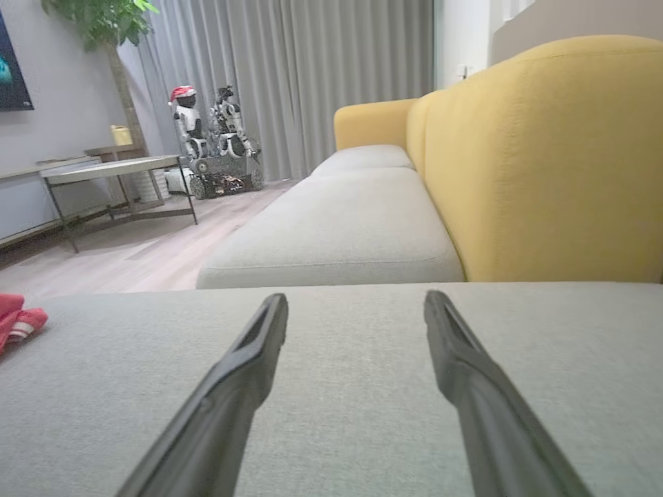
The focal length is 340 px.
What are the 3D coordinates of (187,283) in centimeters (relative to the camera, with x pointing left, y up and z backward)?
(62.4, -15.4, -150.3)

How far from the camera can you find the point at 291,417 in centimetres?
25.5

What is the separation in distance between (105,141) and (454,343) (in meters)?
3.84

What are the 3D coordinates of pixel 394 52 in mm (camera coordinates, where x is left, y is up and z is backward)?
(-620, 1915, -3423)

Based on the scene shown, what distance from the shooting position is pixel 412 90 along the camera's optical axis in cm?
349.6

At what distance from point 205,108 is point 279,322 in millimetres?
4261

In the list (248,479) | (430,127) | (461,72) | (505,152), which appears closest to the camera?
(248,479)

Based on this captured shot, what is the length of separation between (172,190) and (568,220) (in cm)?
374.3

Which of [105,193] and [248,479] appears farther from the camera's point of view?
[105,193]

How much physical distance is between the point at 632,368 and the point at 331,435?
10.16 inches

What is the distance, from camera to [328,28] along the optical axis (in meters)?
3.45

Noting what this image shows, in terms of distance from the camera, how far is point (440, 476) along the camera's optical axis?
199mm

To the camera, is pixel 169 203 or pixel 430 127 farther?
pixel 169 203

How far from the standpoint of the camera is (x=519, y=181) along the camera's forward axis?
0.52 meters

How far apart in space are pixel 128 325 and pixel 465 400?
46.1 cm

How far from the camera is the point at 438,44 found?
10.252 ft

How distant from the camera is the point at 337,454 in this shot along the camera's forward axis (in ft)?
0.73

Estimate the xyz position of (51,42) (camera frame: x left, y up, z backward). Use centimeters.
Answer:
(214.9, 158.3, -274.4)

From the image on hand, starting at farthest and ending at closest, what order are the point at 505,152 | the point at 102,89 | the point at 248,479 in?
the point at 102,89 → the point at 505,152 → the point at 248,479

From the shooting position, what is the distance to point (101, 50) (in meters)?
3.22

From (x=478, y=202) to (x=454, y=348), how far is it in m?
0.58

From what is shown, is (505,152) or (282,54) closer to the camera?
(505,152)

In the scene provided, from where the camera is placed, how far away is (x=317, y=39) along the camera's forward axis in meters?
3.49
